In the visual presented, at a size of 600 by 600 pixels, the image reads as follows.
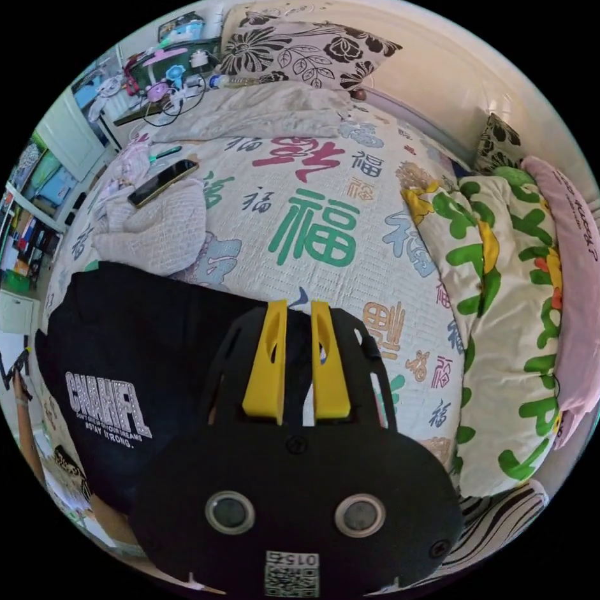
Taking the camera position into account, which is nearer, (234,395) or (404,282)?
(234,395)

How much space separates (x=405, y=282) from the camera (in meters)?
0.262

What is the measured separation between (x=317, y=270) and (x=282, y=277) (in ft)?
0.165

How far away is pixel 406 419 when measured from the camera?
22.2 centimetres

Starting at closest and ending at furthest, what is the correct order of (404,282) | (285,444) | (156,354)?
1. (285,444)
2. (156,354)
3. (404,282)

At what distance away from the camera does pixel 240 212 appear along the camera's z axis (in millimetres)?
266

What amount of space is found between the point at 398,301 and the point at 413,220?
0.175 metres

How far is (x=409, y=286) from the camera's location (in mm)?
262

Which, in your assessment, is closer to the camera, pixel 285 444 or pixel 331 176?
pixel 285 444

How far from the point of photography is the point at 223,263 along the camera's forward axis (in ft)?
0.814

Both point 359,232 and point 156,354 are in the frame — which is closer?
point 156,354

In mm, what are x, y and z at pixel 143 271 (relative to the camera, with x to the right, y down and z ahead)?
(-241, -47, 212)

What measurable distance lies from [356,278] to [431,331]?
0.539 feet

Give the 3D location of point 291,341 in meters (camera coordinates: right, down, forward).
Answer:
(-0.011, 0.052, 0.223)

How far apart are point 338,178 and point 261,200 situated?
0.150 meters

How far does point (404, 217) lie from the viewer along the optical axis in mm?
288

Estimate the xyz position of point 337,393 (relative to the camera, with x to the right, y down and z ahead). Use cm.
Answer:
(1.5, 3.6, 6.3)

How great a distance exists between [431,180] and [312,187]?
0.332 metres

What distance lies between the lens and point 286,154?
0.296 meters

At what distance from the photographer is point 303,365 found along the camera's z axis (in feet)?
0.722

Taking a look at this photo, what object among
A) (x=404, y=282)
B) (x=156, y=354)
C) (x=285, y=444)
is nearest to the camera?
(x=285, y=444)

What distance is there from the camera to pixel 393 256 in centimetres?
26.9

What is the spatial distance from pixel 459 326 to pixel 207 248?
1.515 ft
